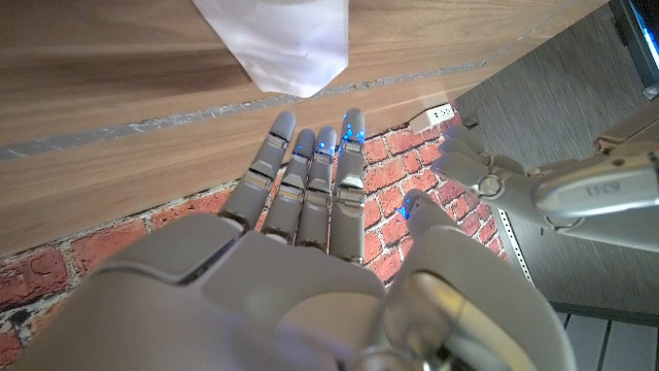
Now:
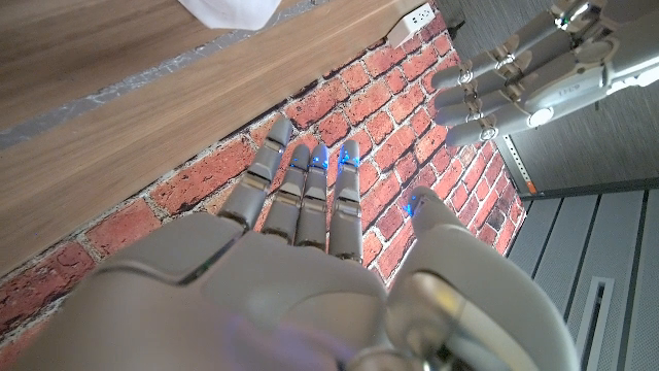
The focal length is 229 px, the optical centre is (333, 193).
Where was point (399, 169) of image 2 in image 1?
[403, 247]
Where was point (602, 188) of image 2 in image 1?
[612, 314]
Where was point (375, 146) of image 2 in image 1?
[383, 219]
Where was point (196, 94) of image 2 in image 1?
[229, 138]
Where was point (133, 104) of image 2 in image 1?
[168, 137]
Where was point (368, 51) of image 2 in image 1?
[390, 130]
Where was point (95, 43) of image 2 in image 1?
[156, 85]
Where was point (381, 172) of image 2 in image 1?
[385, 246]
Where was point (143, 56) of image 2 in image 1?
[194, 101]
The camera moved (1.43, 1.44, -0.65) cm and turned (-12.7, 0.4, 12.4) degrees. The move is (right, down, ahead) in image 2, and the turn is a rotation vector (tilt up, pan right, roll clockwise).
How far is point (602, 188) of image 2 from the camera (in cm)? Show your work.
Match in image 1: (612, 314)
Lens distortion: small, but non-square pixels can throw off triangulation
Depth ≈ 152.4 cm
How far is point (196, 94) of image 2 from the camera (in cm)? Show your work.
Match in image 1: (229, 138)
Lens distortion: small, but non-square pixels can throw off triangulation
Depth ≈ 25.6 cm
